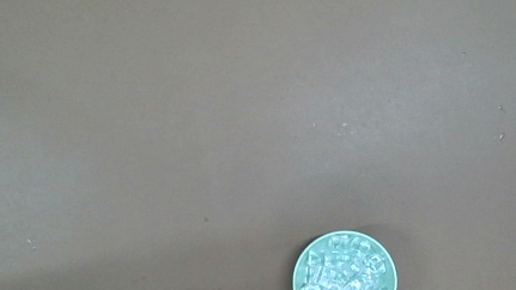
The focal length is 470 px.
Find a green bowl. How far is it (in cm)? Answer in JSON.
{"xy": [387, 281], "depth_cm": 60.1}
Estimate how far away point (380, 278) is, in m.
0.60
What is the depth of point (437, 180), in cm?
63.4
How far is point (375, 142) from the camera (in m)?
0.63
